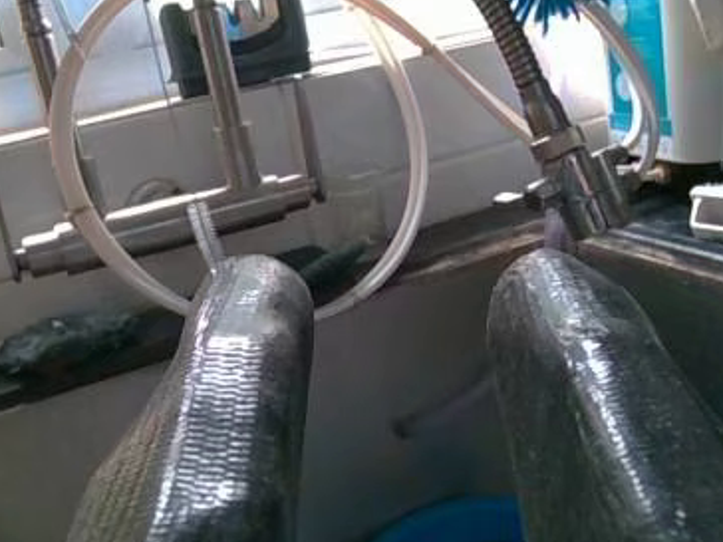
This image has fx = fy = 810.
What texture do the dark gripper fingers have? They have a shiny surface with a fine, woven-looking pattern of ridges.
What's the depth to the coiled faucets at (x=237, y=153)? 46.4cm.
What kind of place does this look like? It looks like a sink or washing area with metal pipes and hoses along a pale wall.
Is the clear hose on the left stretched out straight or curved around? It is curved around in a big loop.
